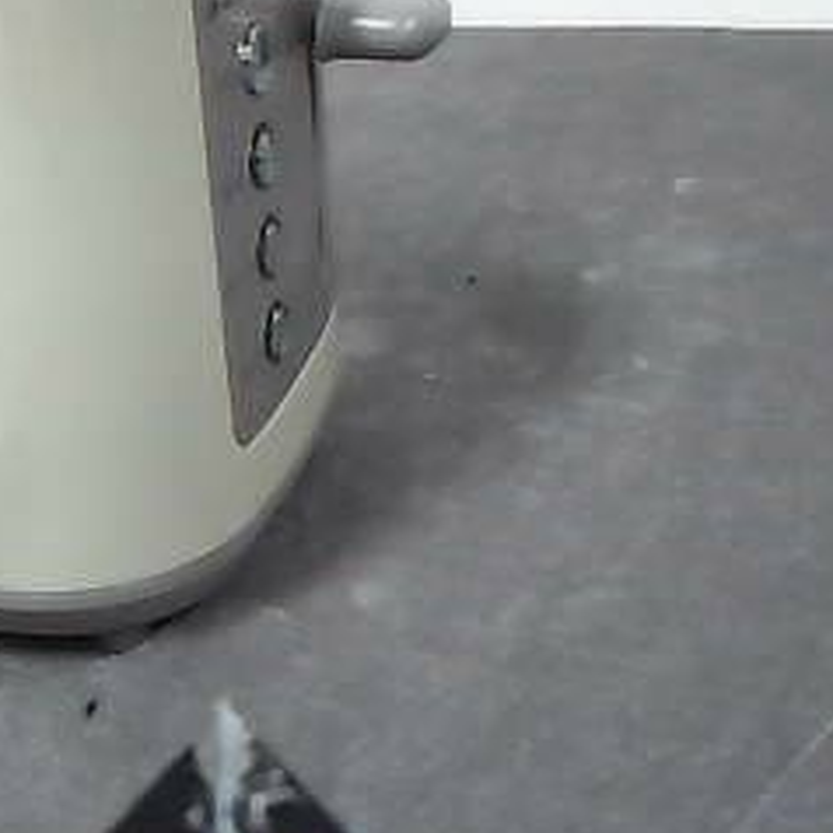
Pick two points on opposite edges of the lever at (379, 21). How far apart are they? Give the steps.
Physical size ~ 3.0 cm
Edge pixels: (313, 21), (449, 21)
Size in pixels = 449 - 313 = 136 px
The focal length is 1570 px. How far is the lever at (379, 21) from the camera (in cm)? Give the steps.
Depth = focal length * physical size / size in pixels = 1570 * 3.0 / 136 = 34.6 cm
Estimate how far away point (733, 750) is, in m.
0.317
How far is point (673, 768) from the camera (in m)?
0.313
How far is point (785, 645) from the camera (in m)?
0.343
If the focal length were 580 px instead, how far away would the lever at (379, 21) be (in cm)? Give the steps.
Depth = focal length * physical size / size in pixels = 580 * 3.0 / 136 = 12.8 cm
